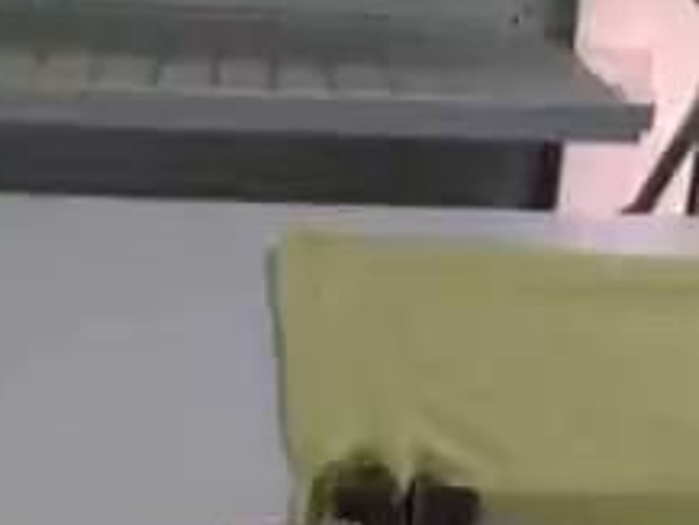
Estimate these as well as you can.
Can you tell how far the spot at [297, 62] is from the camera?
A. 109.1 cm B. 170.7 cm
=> A
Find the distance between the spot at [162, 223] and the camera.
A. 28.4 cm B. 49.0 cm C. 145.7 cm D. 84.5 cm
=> B
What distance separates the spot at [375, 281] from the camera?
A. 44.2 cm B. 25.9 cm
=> A
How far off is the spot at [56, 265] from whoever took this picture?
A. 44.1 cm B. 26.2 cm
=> A
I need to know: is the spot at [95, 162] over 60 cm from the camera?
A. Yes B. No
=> A
